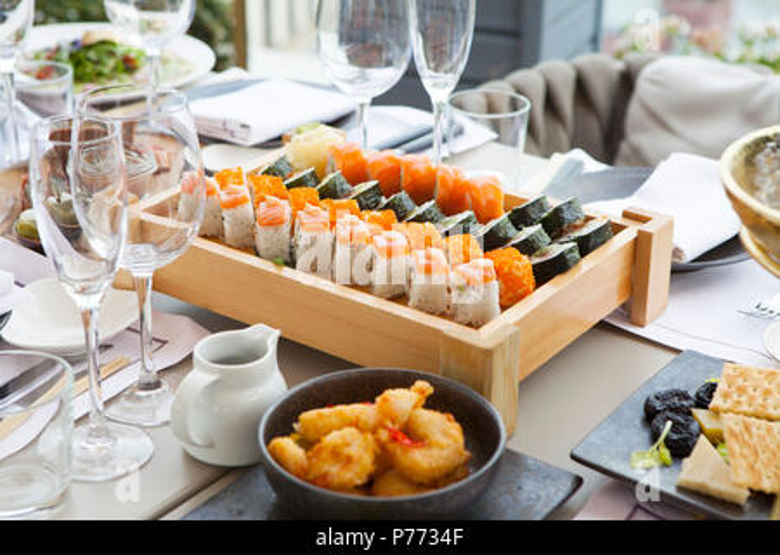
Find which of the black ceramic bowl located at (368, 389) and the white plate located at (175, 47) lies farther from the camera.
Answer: white plate
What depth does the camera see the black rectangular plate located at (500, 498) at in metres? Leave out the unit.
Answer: 0.901
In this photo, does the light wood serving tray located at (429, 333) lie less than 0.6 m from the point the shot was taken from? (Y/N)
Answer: N
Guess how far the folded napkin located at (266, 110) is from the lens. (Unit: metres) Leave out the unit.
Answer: 1.508
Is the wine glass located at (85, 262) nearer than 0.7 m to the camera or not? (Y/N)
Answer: N
